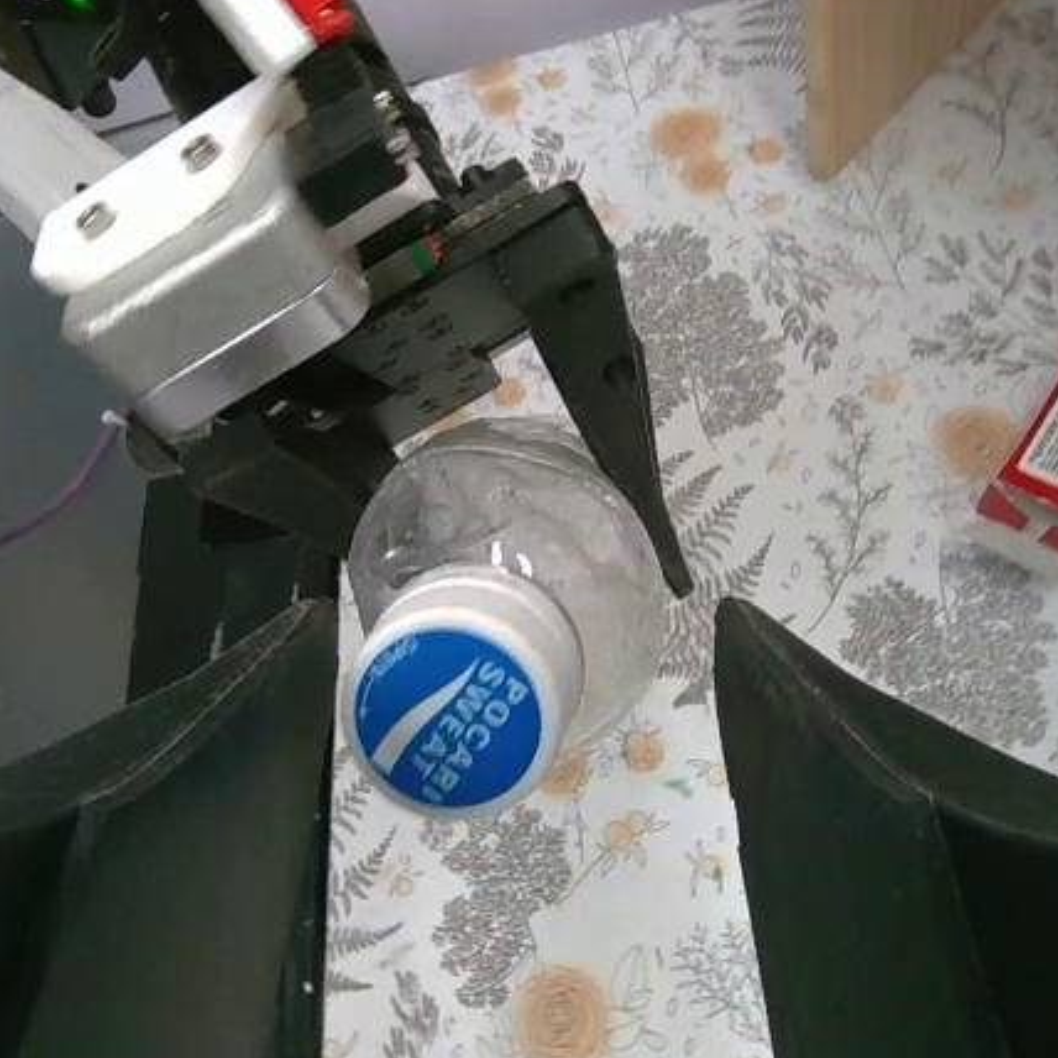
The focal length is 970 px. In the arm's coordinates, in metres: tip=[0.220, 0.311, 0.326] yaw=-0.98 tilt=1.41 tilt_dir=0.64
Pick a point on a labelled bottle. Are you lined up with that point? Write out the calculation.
Labelled bottle: at (507, 579)
Going straight down, the gripper lands at: (523, 622)
Offset right in the picture ≈ 0.001 m
Offset up in the picture ≈ 0.000 m
Picture right, in the arm's axes = (cos(yaw), sin(yaw)) = (cos(-0.98), sin(-0.98)) = (0.557, -0.830)
Picture up, in the arm's axes = (-sin(yaw), cos(yaw)) = (0.830, 0.557)
Move = offset right × picture right + offset up × picture up = 0.001 × (0.557, -0.830) + 0.000 × (0.830, 0.557) = (0.001, -0.001) m
Goal = tip + move = (0.220, 0.311) + (0.001, -0.001) = (0.221, 0.310) m
Distance to move = √(0.001² + (-0.001)²) = 0.001 m
Lined up (within 0.02 m)? 0.001 < 0.02, so yes
